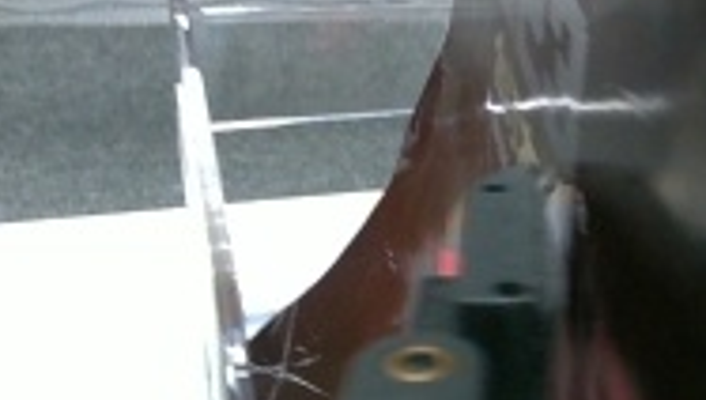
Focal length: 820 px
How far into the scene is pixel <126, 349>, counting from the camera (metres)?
0.304 metres.

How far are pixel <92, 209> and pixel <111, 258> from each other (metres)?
0.944 metres.

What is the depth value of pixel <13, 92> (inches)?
54.6 inches.

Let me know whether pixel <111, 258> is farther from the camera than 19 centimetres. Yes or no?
Yes.

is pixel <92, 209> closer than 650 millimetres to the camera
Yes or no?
No.

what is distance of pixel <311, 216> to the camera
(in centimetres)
36.5 centimetres.

